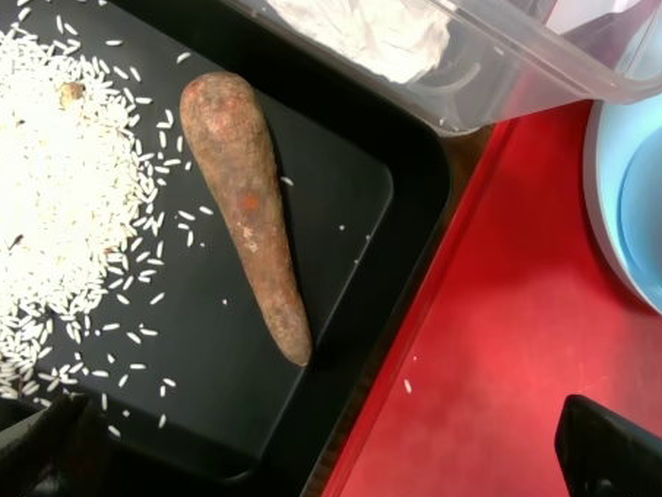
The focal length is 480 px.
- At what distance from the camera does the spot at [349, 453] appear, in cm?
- I'd estimate 22.4 cm.
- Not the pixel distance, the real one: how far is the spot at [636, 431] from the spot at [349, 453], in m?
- They're about 0.169 m apart.
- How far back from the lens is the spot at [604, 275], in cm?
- Estimated at 25.2 cm.
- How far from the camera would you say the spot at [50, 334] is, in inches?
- The camera is 7.7 in from the spot at [50, 334].
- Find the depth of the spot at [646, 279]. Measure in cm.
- Its depth is about 24.4 cm.
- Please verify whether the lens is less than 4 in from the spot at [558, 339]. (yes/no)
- no
